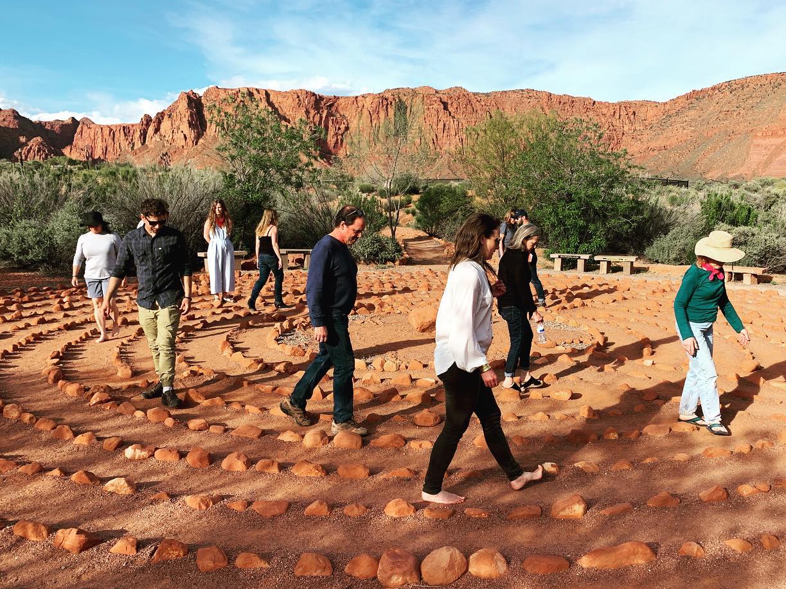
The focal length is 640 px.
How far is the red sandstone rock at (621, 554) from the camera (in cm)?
301.0
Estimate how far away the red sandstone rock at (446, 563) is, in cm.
292.0
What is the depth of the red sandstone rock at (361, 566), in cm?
294.7
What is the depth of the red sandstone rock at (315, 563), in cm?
295.1
